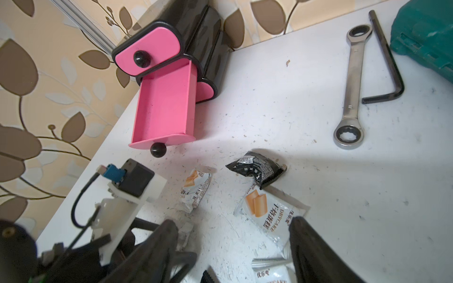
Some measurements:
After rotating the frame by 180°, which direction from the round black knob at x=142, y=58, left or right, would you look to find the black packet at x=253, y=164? Left.
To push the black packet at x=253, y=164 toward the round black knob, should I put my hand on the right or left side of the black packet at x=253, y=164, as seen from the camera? Right.
